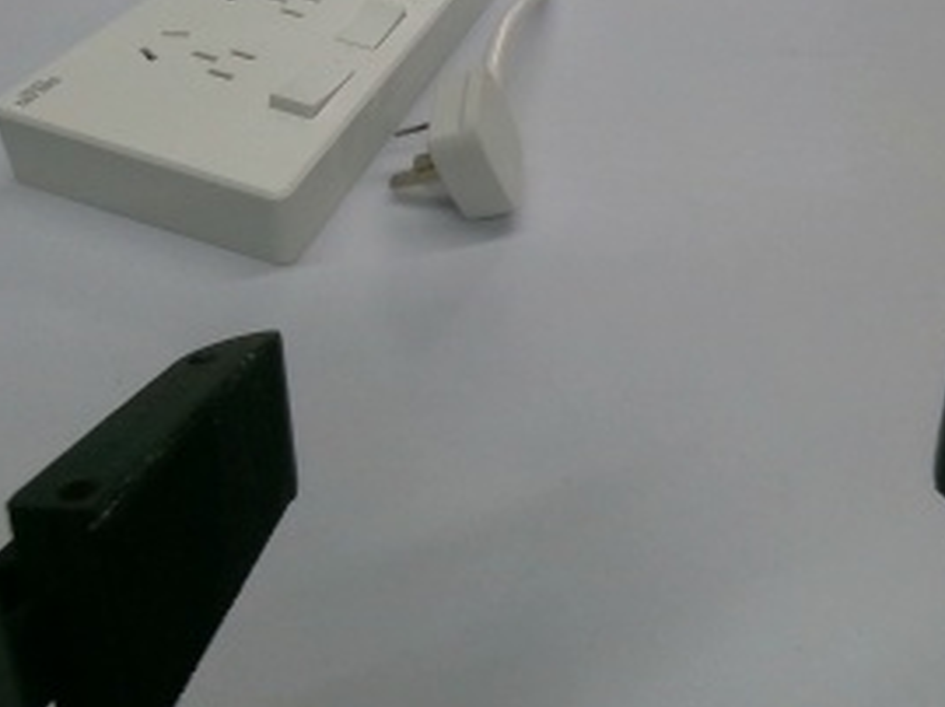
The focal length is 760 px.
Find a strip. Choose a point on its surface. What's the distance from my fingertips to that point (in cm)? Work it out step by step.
Where the fingertips would meet: at (601, 369), depth ≈ 11.4 cm
Strip: at (260, 64), depth ≈ 23.2 cm
Forward = object depth − fingertip depth = 23.2 − 11.4 = 11.8 cm
Right of the fingertips ≈ -9.4 cm
Down from the fingertips ≈ -8.5 cm
Straight-line distance = √(forward² + right² + down²) = √(11.8² + (-9.4)² + (-8.5)²) = 17.3 cm
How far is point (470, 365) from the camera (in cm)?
19.9
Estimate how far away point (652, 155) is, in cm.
27.8
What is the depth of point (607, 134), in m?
0.283
